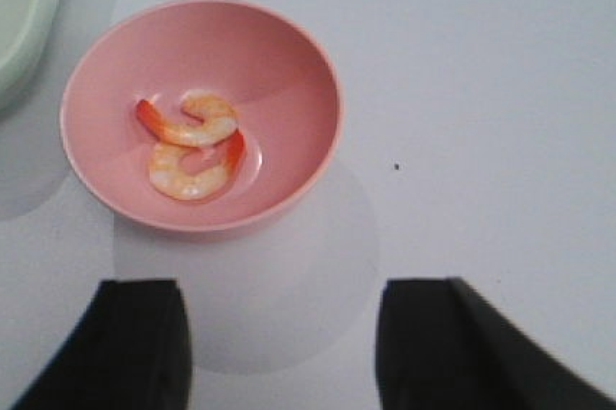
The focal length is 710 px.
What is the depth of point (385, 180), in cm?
38.3
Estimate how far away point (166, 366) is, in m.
0.09
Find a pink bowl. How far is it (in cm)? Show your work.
Position in the image: (233, 49)
Edges: (74, 73), (329, 158)
Size in the image = sqrt((329 - 74)^2 + (158 - 73)^2) = 269 px
Actual size ≈ 13.2 cm
Distance from the camera = focal length * actual size / size in the image = 710 * 13.2 / 269 = 34.8 cm
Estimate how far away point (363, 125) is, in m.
0.40
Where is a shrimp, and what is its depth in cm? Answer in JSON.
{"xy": [170, 179], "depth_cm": 36.8}
